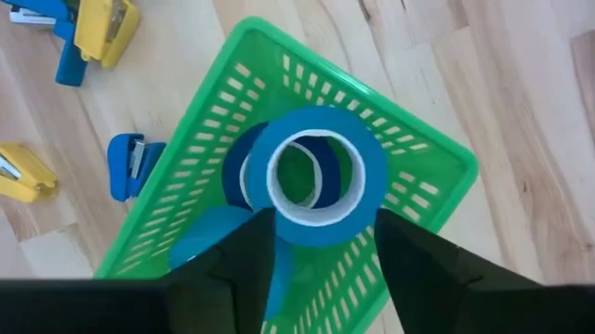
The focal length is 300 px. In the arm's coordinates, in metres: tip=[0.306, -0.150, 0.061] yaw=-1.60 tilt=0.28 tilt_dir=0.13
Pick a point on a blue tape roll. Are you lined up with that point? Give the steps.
Blue tape roll: pixel (316, 176)
Spot straight below the gripper: (322, 197)
Offset right in the picture ≈ -0.003 m
Offset up in the picture ≈ 0.011 m
Picture right, in the arm's axes = (cos(yaw), sin(yaw)) = (cos(-1.60), sin(-1.60)) = (-0.029, -1.000)
Picture up, in the arm's axes = (-sin(yaw), cos(yaw)) = (1.000, -0.029)
Move = offset right × picture right + offset up × picture up = -0.003 × (-0.029, -1.000) + 0.011 × (1.000, -0.029) = (0.011, 0.003) m
New position = tip + move = (0.306, -0.150) + (0.011, 0.003) = (0.317, -0.147) m
Length of the move = √(0.011² + 0.003²) = 0.011 m
Lined up (within 0.02 m)? 0.011 < 0.02, so yes
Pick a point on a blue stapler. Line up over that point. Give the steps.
Blue stapler: pixel (130, 166)
Spot straight below the gripper: (322, 197)
Offset right in the picture ≈ -0.109 m
Offset up in the picture ≈ 0.014 m
Picture right, in the arm's axes = (cos(yaw), sin(yaw)) = (cos(-1.60), sin(-1.60)) = (-0.029, -1.000)
Picture up, in the arm's axes = (-sin(yaw), cos(yaw)) = (1.000, -0.029)
Move = offset right × picture right + offset up × picture up = -0.109 × (-0.029, -1.000) + 0.014 × (1.000, -0.029) = (0.017, 0.109) m
New position = tip + move = (0.306, -0.150) + (0.017, 0.109) = (0.323, -0.041) m
Length of the move = √(0.017² + 0.109²) = 0.110 m
Lined up before moving (within 0.02 m)? 0.110 ≥ 0.02, so no
